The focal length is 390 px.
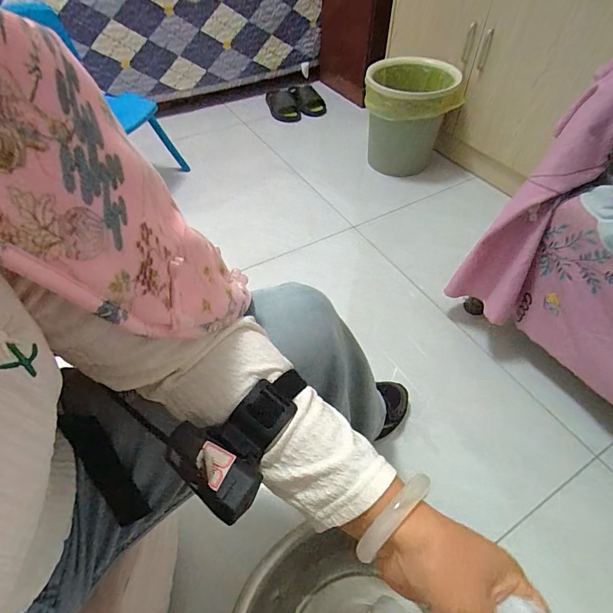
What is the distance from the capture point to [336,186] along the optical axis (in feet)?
5.614

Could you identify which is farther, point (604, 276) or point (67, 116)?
point (604, 276)

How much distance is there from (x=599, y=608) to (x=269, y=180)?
1.504 metres

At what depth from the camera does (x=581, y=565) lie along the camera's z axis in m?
0.699

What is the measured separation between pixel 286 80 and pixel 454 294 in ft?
4.648

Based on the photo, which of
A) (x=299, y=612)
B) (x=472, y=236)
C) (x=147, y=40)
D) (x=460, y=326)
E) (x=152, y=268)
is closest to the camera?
(x=152, y=268)

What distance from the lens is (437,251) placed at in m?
1.264

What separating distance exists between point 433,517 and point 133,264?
0.829 feet

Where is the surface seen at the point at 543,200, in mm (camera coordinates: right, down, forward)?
(445, -198, 727)

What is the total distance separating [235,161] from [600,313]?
4.389 ft

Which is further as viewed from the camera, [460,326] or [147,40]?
[147,40]

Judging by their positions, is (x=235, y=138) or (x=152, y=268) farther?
(x=235, y=138)

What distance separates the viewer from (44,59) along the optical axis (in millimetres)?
146

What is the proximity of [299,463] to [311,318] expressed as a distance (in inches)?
5.39

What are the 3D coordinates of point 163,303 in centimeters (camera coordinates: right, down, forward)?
(-8.6, -0.2, 23.4)

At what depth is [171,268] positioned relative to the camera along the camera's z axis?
230 mm

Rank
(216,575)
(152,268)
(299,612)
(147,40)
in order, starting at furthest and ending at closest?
(147,40) → (216,575) → (299,612) → (152,268)

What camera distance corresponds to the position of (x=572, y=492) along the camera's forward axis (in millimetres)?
762

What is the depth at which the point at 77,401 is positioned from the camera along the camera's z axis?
0.347 metres

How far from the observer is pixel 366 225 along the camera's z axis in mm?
1342

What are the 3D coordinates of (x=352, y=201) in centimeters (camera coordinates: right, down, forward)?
(19.1, -43.5, 160.5)

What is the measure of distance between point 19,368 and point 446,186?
151.3 cm

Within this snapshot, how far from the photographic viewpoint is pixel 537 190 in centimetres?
72.0
